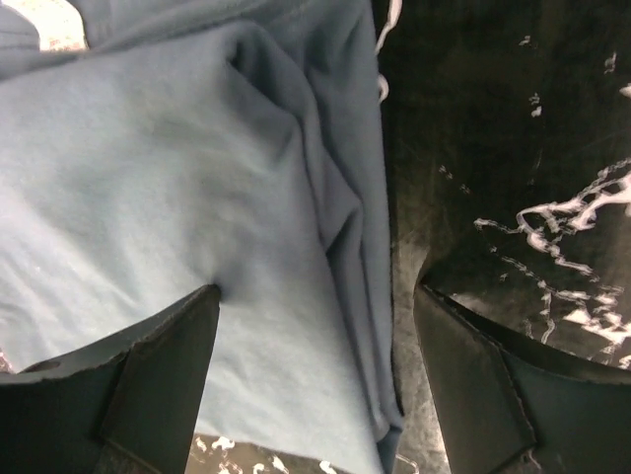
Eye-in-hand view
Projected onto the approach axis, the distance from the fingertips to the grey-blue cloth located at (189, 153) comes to 2.6 centimeters.
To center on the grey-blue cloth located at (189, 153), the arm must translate left.
